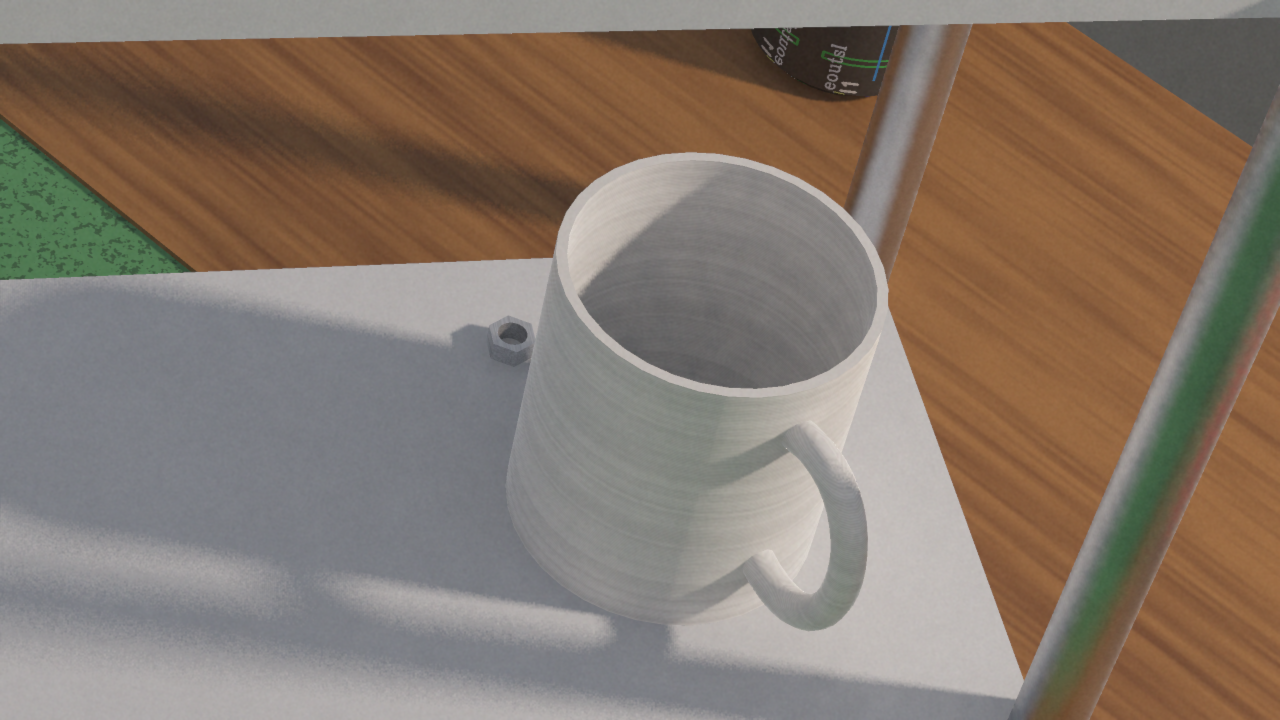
Query: Give me the depth of the mug at pixel 681,455. No need to be exact.
Result: 835 mm
Query: Which is further off, point 434,4 or the nut at pixel 512,332?
Result: The nut at pixel 512,332
Query: What's the depth to point 695,679? No need to be exact.
Result: 876 mm
Query: whats closer to the camera point 193,646 or point 776,161
Result: Point 193,646
Query: Checking: how far is point 424,523 from my camera right now? No need to be exact.
Result: 896 mm
Query: What depth does the camera see point 129,697 at? No need to be exact.
Result: 840 mm
Query: How far away does point 1261,358 sit from the point where this was shot? No need to be exact.
Result: 1018 mm
